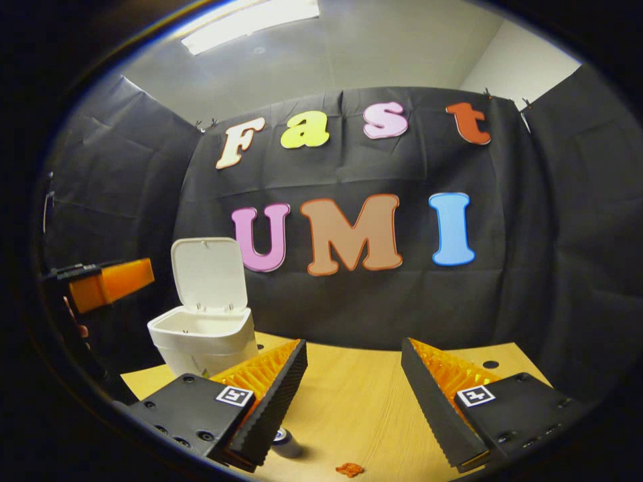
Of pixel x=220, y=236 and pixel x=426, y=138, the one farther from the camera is pixel x=220, y=236.
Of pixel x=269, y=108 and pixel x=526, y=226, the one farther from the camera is pixel x=269, y=108.
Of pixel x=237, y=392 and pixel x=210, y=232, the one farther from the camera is pixel x=210, y=232.
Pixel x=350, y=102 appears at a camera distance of 829mm.
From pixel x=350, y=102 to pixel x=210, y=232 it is 925mm.
